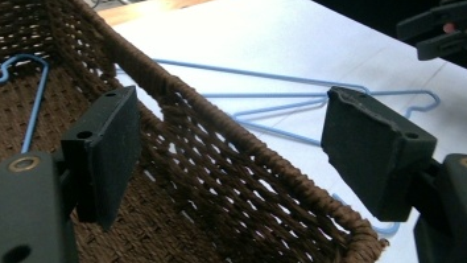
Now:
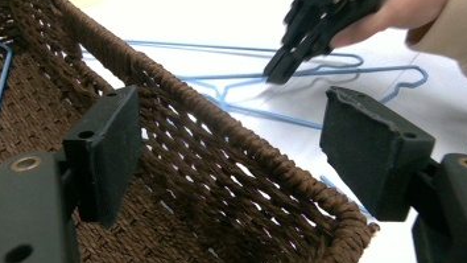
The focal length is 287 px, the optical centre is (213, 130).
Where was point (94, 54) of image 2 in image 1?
[130, 75]
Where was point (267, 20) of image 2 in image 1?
[283, 42]
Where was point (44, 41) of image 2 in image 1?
[81, 59]
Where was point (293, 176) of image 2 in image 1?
[312, 194]
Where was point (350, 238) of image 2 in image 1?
[363, 250]
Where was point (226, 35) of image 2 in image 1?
[244, 55]
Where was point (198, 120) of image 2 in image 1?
[226, 140]
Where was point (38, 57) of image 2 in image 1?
[72, 72]
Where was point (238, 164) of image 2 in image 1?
[261, 180]
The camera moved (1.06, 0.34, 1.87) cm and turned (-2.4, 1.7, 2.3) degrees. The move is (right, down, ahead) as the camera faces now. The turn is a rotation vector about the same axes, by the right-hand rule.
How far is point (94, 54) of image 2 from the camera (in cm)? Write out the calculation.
Match in image 1: (130, 75)
Lens distortion: small
With the camera's turn undone = (130, 75) rotated by (2.4, -1.7, -2.3) degrees = (117, 65)
Parallax in x = 117 − 94 = 23 px
Pixels from centre = 117 − 213 = -96 px
Depth = (focal length × move right − pixels from centre × move ahead) / parallax = (287 × 1.06 − (-96) × 1.87) / 23 = (304.22 − (-179.52)) / 23 = 483.74 / 23 = 21.0 cm
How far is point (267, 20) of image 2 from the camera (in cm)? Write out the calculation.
Match in image 1: (283, 42)
Lens distortion: small
With the camera's turn undone = (283, 42) rotated by (2.4, -1.7, -2.3) degrees = (271, 27)
Parallax in y = 27 − 20 = 7 px, too small to triangulate
Depth by eye ≈ 46.2 cm
